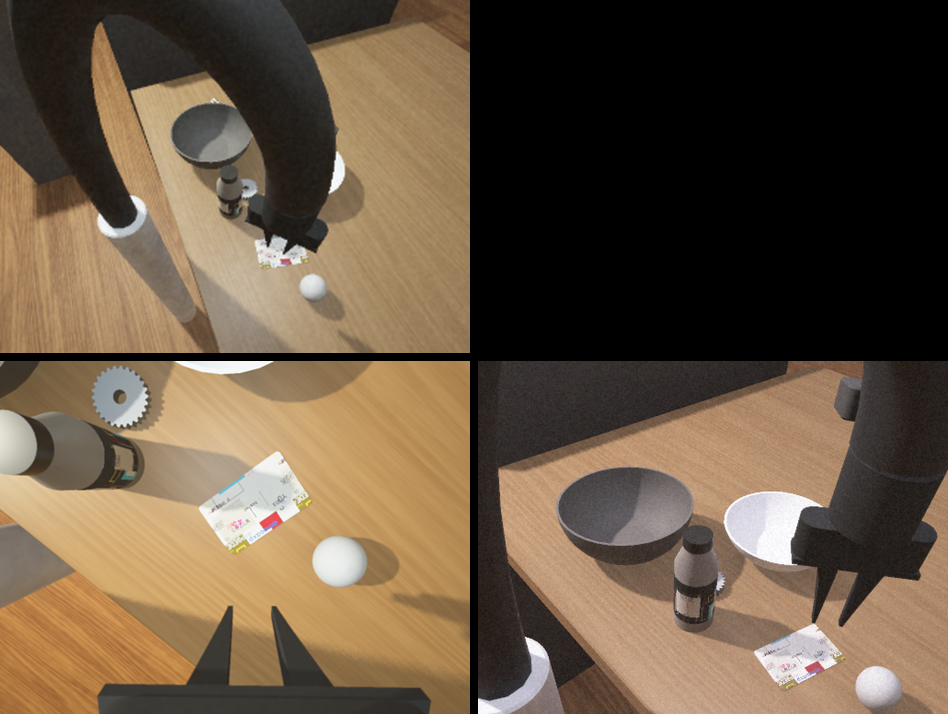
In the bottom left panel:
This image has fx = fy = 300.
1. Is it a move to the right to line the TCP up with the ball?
yep
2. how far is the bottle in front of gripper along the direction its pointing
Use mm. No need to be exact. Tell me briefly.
Approx. 19 mm.
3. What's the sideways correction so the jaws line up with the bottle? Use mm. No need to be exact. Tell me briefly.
102 mm left, approximately.
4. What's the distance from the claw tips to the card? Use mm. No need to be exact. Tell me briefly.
I estimate 125 mm.
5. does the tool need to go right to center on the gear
nope
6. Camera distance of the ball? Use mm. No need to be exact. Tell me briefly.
Roughly 226 mm.
